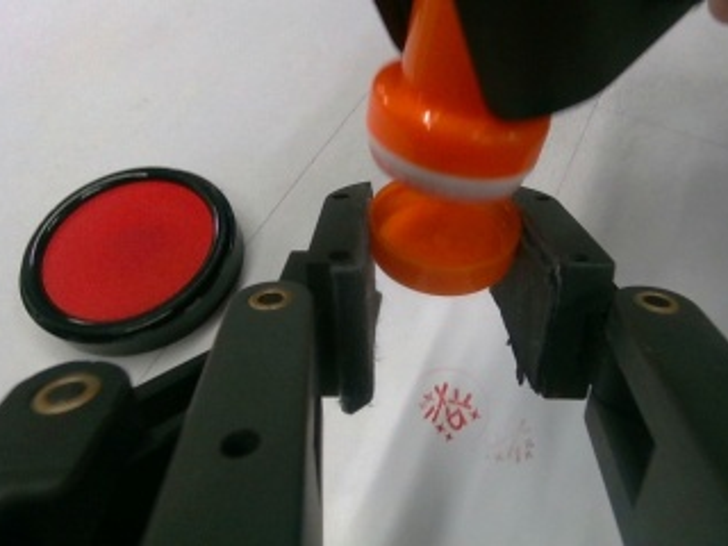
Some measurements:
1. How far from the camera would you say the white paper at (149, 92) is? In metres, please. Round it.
0.23 m.
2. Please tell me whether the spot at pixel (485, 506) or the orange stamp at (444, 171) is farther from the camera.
The spot at pixel (485, 506).
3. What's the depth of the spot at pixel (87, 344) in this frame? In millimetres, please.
152 mm.
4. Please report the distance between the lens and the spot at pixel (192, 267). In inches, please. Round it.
6 in.
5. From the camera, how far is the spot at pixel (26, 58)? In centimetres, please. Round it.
25 cm.
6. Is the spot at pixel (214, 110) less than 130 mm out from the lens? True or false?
False.
